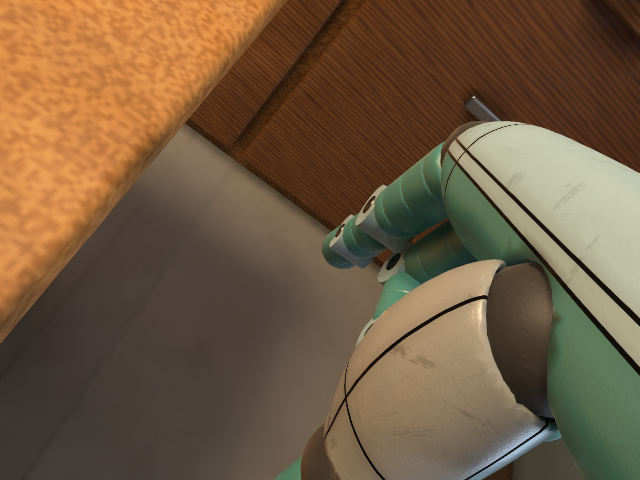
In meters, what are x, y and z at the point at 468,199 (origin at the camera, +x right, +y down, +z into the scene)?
(0.033, -0.009, 0.114)

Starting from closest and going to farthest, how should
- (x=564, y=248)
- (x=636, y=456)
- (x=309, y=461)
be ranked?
(x=636, y=456) < (x=564, y=248) < (x=309, y=461)

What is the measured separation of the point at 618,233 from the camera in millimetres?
77

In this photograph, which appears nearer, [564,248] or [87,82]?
[564,248]

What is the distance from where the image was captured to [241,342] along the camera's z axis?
144.4 centimetres

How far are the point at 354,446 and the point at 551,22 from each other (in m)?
1.207

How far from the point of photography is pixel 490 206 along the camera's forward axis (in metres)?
0.105

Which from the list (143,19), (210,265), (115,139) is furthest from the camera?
(210,265)

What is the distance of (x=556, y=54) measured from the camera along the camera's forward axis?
1134 millimetres

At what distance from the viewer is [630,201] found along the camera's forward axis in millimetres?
82

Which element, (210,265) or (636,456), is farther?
(210,265)

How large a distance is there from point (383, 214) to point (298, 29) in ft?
3.976

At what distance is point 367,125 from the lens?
55.79 inches

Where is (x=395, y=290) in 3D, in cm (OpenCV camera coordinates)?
(2.6, 1.8, 18.2)

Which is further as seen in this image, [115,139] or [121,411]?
[121,411]

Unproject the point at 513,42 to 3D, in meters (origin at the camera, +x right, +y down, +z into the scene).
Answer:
(0.426, -0.434, 1.144)

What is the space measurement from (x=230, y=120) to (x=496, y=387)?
5.078ft

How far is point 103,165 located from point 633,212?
0.916 ft

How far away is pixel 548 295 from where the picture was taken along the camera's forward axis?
82 millimetres

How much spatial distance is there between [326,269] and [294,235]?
15.6 cm

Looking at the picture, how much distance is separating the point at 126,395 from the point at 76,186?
1066mm

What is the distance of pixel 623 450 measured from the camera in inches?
2.44

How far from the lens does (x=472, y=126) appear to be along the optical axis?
0.466 feet
